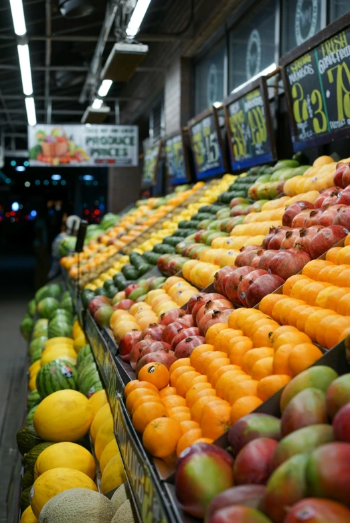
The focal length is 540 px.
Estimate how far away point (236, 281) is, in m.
2.69
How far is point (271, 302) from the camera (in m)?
2.15
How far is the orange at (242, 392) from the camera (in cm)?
168.9
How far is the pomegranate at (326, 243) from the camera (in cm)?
239.3
